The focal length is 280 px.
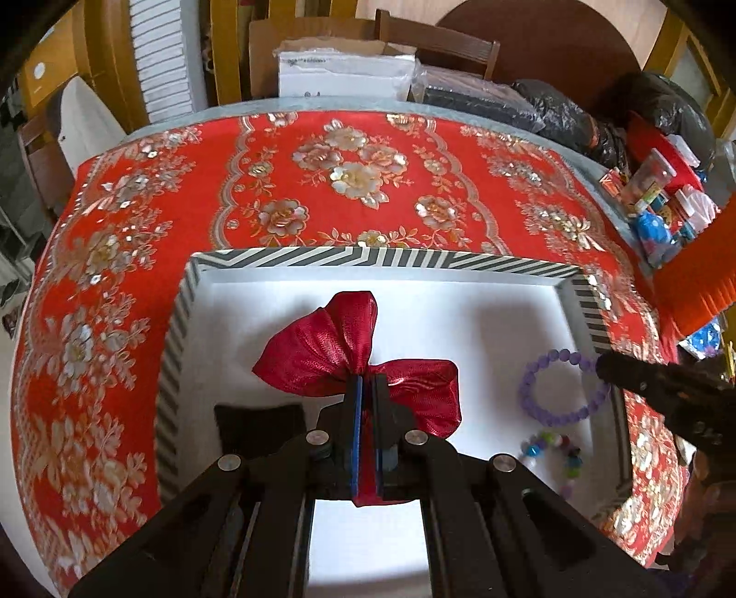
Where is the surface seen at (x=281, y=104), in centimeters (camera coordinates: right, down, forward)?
(-13.0, -30.8, 32.8)

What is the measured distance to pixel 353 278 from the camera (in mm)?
201

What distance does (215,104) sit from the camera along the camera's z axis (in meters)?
0.750

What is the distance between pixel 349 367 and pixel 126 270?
228mm

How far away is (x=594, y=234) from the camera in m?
0.316

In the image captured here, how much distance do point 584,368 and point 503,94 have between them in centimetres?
64.3

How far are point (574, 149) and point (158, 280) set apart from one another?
98.5cm

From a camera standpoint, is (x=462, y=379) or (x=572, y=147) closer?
(x=462, y=379)

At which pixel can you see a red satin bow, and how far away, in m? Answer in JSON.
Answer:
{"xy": [322, 350], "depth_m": 0.124}

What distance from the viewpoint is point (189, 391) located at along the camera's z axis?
0.144 meters

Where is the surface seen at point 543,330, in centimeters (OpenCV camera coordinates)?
(15.3, 1.9, 21.5)

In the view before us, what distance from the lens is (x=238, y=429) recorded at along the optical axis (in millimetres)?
126

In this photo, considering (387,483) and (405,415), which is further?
(405,415)

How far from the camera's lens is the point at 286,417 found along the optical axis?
5.27 inches

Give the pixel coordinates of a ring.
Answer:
(559,389)

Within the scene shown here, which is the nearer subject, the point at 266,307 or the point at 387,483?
the point at 387,483

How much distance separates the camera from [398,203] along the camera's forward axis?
260 millimetres

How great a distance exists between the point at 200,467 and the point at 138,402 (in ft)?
0.222

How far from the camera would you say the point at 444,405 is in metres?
0.120

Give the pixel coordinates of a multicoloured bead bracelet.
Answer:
(554, 453)
